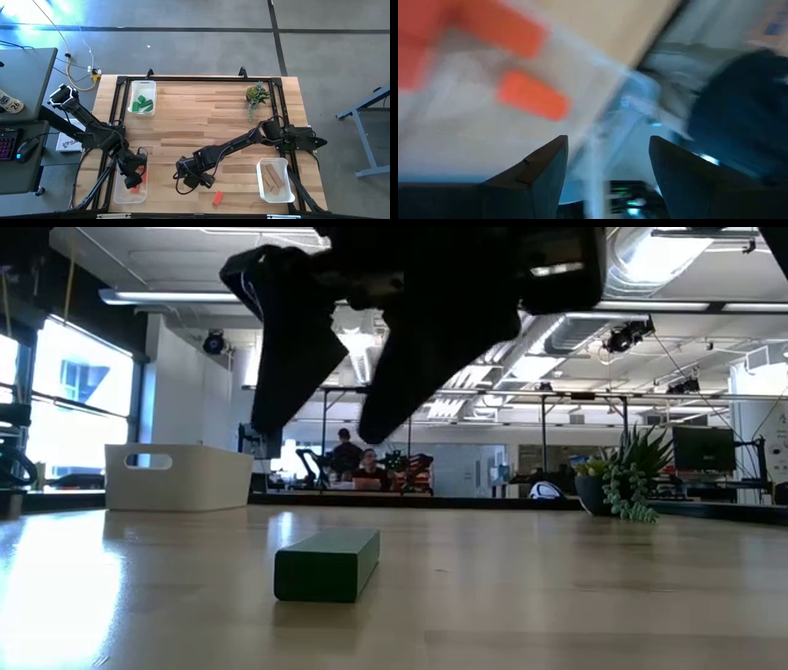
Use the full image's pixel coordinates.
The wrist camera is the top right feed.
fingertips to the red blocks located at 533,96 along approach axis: 10 centimetres
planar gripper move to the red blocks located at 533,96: left 7 centimetres / up 0 centimetres
